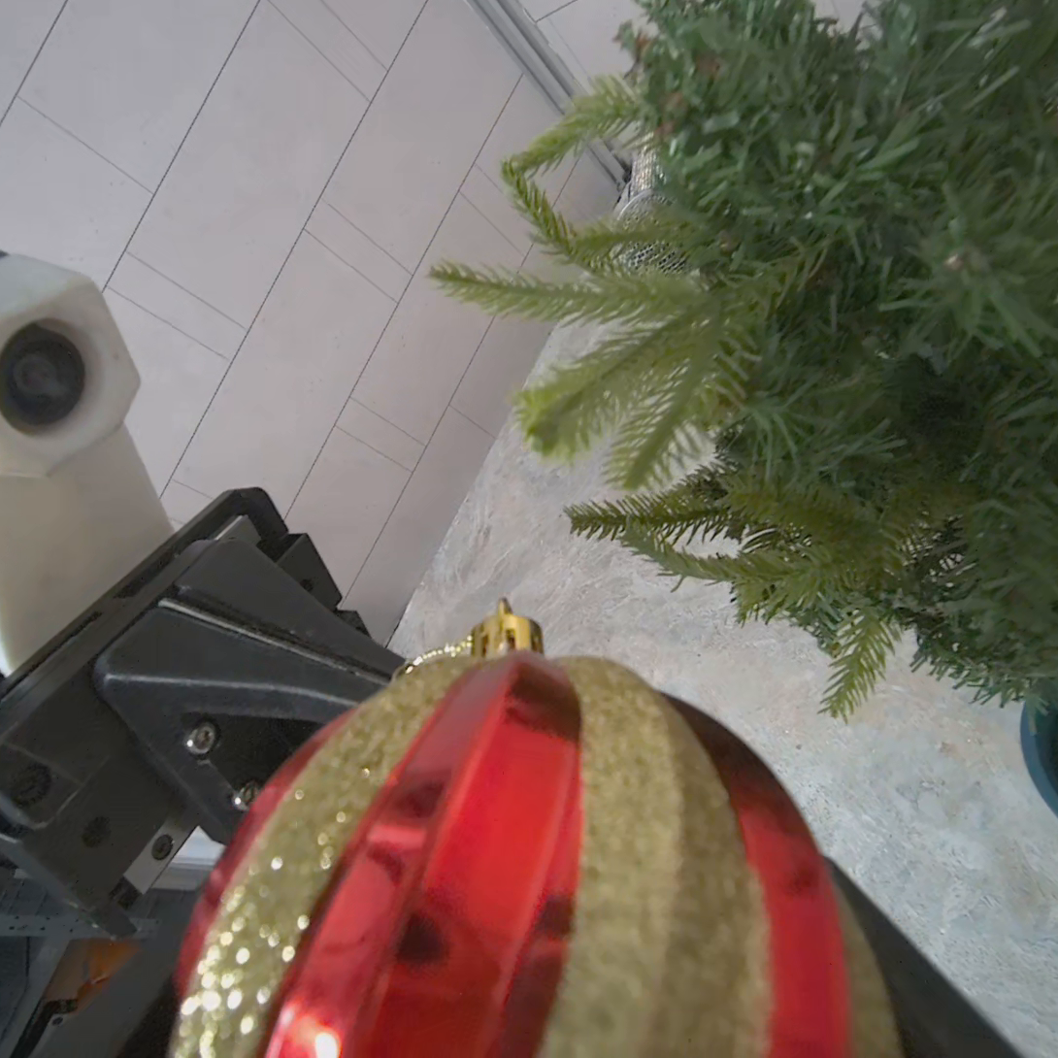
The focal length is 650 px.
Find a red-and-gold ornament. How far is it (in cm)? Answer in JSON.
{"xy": [521, 870], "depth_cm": 5.8}
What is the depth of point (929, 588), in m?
0.232
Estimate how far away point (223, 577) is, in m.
0.172
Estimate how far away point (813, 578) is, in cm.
23.9
